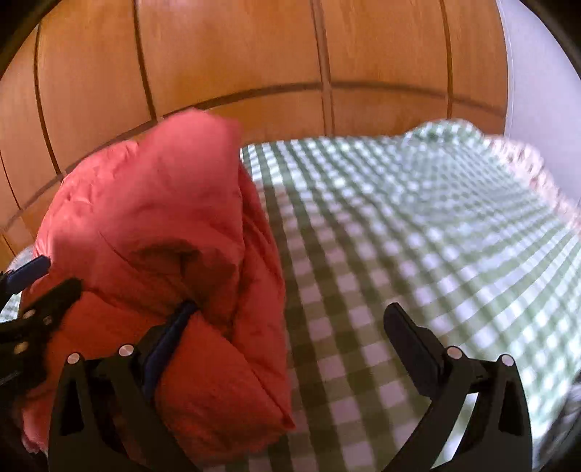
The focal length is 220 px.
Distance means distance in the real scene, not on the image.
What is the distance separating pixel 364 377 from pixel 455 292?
0.119 meters

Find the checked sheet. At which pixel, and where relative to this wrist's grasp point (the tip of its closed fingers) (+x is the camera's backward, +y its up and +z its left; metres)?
(417,225), offset (-0.114, 0.057, -0.155)

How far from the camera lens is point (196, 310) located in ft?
0.347

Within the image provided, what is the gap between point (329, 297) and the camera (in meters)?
0.184

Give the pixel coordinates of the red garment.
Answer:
(152, 217)

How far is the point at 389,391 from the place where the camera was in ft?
0.380

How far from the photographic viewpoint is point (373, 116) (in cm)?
52.4

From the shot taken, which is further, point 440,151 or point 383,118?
point 383,118

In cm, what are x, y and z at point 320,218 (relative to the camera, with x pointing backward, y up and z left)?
(-27.0, 3.0, -3.8)

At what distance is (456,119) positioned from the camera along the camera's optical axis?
53.0 cm

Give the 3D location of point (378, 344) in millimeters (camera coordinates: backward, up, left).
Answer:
(-145, -75, -66)

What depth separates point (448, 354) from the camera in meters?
0.060

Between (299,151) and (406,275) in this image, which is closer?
(406,275)

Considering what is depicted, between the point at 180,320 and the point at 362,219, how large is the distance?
22.8 centimetres

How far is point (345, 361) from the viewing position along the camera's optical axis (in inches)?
5.49

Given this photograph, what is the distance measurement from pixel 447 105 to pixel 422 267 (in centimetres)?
68.4

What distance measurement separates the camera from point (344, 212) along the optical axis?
276 mm

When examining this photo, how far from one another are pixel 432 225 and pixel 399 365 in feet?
0.609

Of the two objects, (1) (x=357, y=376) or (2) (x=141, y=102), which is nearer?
(1) (x=357, y=376)
